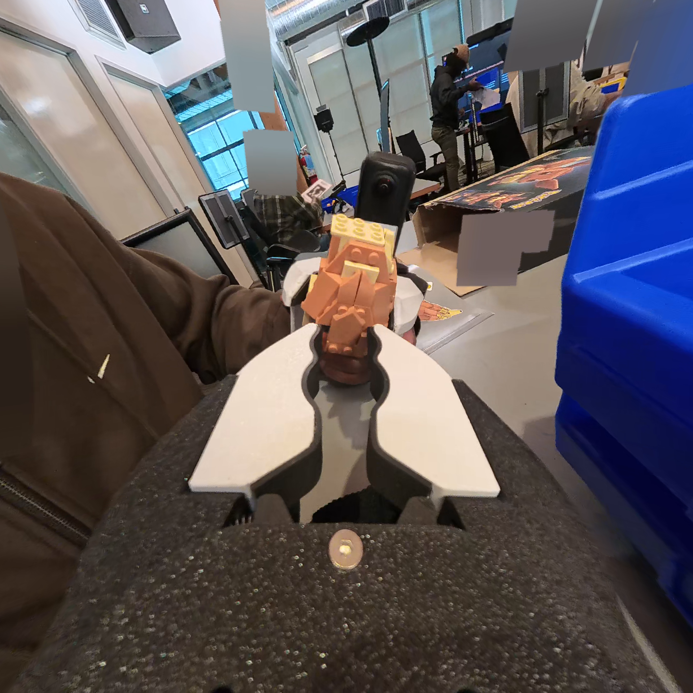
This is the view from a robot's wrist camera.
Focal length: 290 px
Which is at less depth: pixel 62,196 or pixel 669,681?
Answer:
pixel 669,681
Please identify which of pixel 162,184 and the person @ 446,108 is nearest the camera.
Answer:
pixel 162,184
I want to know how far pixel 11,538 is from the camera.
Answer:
0.180 meters
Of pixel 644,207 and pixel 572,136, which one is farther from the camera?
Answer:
pixel 572,136
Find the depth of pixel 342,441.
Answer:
0.251 meters
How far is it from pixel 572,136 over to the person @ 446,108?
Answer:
2.027 meters
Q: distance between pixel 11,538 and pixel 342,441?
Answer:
0.219 meters
